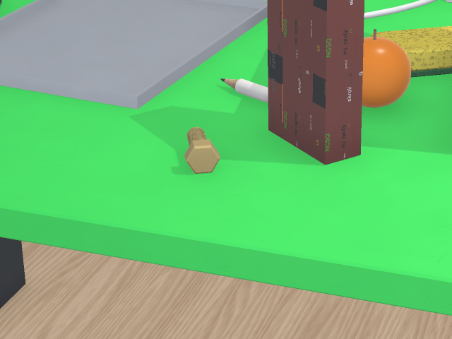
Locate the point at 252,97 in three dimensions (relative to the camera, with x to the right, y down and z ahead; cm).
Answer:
(2.5, -6.8, 121.5)

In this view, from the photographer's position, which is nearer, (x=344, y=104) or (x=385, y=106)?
(x=344, y=104)

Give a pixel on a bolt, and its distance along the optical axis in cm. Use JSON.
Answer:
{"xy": [200, 152], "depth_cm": 106.1}

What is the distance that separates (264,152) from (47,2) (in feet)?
1.575

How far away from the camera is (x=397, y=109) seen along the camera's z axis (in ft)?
3.895

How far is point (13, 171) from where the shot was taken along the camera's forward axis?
1.083 meters

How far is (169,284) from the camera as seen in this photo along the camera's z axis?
87.08 inches

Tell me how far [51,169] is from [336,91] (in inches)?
9.72

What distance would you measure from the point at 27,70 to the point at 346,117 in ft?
1.227

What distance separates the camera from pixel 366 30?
1389 millimetres

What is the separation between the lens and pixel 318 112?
1.069m

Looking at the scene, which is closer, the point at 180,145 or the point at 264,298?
the point at 180,145

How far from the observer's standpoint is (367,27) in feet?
4.584

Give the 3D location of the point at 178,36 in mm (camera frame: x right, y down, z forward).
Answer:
(-51, -142, 1374)

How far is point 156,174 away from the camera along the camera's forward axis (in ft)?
3.513

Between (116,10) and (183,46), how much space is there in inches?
5.84

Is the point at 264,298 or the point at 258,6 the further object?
the point at 264,298

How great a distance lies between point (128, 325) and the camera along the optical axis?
6.875 ft
